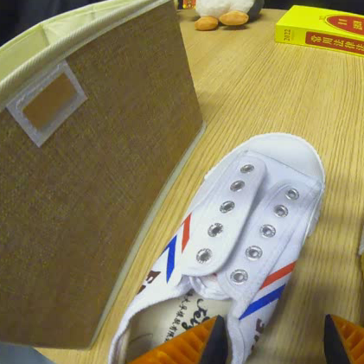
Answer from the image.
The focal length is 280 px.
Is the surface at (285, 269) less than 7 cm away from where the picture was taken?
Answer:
No.
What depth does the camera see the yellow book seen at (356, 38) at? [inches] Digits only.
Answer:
13.0
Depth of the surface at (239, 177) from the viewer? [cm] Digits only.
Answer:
18.1
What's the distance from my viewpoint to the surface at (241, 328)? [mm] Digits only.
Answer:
127
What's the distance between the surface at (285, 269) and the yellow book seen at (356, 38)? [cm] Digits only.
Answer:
42.2
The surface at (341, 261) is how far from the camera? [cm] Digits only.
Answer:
17.9
